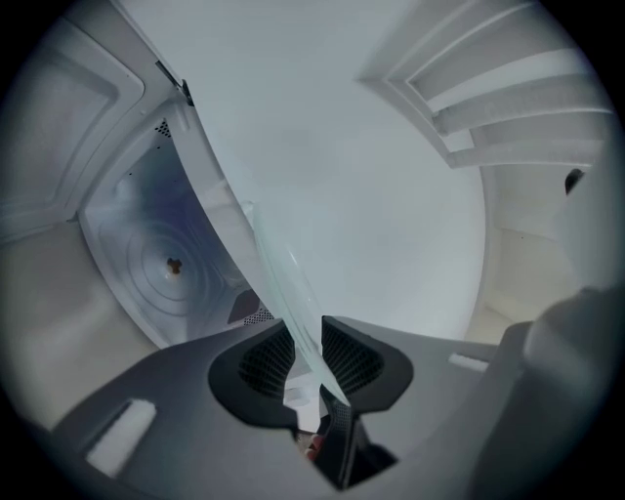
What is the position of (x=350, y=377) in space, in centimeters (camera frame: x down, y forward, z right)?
(8.0, 7.3, 2.4)

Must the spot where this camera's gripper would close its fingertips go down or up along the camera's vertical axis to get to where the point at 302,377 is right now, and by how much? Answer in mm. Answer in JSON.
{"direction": "down", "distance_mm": 112}

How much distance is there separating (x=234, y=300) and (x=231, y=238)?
243mm

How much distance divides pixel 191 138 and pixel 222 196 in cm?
6.4

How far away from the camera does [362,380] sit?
6.2 centimetres

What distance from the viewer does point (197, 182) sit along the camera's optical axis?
10.4cm

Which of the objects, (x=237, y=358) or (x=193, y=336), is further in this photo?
(x=193, y=336)

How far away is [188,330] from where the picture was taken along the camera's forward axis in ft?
0.629

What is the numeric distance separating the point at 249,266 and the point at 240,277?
0.299 m

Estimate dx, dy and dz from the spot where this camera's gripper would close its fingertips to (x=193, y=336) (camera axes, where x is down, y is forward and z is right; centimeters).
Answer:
(10.1, 8.4, -21.3)

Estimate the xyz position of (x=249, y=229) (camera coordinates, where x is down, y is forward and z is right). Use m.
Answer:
(-0.016, 0.124, -0.055)

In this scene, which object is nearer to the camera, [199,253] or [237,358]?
[237,358]

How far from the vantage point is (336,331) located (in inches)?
3.50

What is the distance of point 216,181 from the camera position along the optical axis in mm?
107

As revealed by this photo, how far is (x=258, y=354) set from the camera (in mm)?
65

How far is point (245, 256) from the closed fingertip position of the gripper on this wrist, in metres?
0.085

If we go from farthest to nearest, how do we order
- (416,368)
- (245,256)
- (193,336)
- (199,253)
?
(199,253) → (193,336) → (245,256) → (416,368)

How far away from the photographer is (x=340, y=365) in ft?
0.276

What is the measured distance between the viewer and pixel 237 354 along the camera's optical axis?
0.056 metres

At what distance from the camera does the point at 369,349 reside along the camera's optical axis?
6.1 centimetres

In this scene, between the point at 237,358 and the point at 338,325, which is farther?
the point at 338,325

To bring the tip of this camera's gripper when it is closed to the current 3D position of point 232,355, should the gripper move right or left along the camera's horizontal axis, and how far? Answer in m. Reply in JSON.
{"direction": "left", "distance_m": 0.044}

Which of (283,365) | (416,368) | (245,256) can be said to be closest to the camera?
(416,368)

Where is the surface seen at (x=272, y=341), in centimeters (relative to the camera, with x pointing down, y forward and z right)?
(5.6, 7.8, -2.3)

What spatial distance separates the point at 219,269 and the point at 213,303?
0.111 meters

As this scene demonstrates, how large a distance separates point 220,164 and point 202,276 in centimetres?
30.3

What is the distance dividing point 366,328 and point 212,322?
298mm
